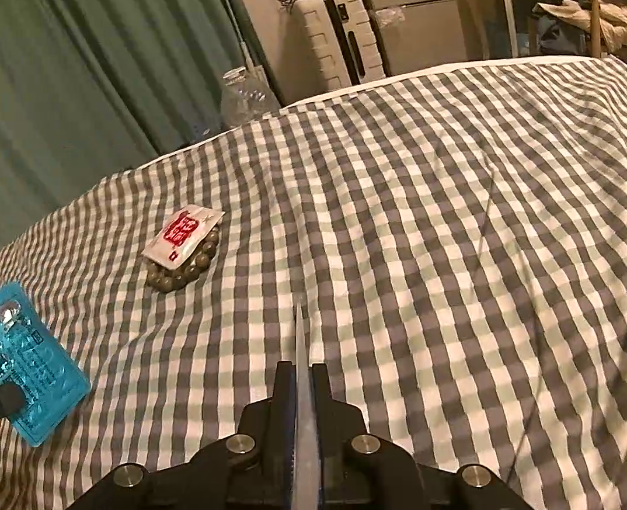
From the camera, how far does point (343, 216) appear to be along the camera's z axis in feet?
0.83

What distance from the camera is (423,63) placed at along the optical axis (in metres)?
1.42

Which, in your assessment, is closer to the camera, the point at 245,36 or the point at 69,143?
the point at 69,143

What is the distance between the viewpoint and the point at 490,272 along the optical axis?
0.19m

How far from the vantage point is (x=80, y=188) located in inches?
55.13

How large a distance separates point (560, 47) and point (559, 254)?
54.18 inches

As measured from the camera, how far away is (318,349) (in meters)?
0.20

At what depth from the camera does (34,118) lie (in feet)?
3.66

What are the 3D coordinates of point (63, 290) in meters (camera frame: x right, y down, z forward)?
(-0.262, 0.033, 0.311)

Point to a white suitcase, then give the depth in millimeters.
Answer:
(338,39), 1323 millimeters

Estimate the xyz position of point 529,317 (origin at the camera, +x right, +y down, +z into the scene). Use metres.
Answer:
(0.117, 0.032, 0.168)

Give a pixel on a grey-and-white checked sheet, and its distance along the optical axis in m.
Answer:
[476,236], 0.210 m

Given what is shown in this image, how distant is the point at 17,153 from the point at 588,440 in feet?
5.23

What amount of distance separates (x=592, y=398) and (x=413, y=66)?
5.341ft

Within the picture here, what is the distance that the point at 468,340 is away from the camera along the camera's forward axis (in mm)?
173

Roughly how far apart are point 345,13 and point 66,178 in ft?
4.46

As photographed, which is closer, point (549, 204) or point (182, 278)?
point (549, 204)

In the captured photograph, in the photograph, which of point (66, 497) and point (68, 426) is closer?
point (66, 497)

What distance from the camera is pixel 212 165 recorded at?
1.153 ft
